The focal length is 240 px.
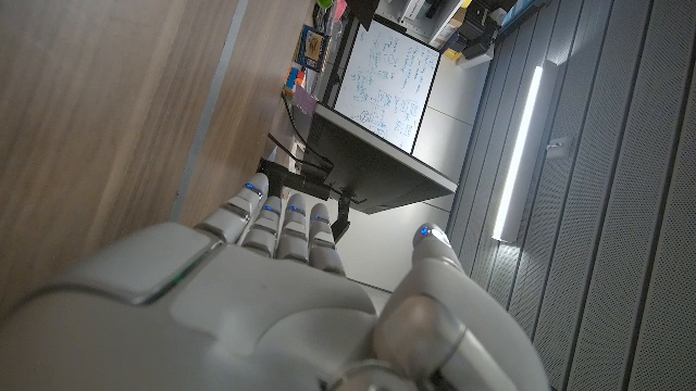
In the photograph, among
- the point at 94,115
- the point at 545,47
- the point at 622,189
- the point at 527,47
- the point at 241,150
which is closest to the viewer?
the point at 94,115

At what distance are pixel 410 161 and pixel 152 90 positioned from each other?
0.48 metres

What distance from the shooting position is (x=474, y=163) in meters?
2.34

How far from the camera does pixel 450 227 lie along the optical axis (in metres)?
2.39

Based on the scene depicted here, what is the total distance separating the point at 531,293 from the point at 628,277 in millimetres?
453

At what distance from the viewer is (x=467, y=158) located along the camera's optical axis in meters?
2.49

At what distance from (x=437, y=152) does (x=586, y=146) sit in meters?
1.23

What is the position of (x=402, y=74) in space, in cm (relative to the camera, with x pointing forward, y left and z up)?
(206.1, -51.0, 100.5)

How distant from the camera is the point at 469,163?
2.43 metres

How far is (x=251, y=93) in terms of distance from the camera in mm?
331

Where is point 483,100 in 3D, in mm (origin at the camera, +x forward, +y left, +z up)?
(2522, -1466, 978)

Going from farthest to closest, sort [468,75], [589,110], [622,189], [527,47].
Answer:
[468,75] > [527,47] > [589,110] > [622,189]

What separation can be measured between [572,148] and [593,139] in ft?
0.34

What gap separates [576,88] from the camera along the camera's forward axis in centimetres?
154.7

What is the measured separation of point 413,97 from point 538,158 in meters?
1.01

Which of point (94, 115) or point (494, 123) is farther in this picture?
point (494, 123)

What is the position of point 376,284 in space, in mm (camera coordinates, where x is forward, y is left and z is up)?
(2335, -325, -742)

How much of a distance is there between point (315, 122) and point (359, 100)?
1611 millimetres

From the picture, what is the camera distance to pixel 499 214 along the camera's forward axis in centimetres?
171.0

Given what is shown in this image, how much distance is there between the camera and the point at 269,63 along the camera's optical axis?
365mm

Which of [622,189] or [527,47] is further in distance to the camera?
[527,47]

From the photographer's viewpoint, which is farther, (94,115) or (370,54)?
(370,54)

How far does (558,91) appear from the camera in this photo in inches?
65.92
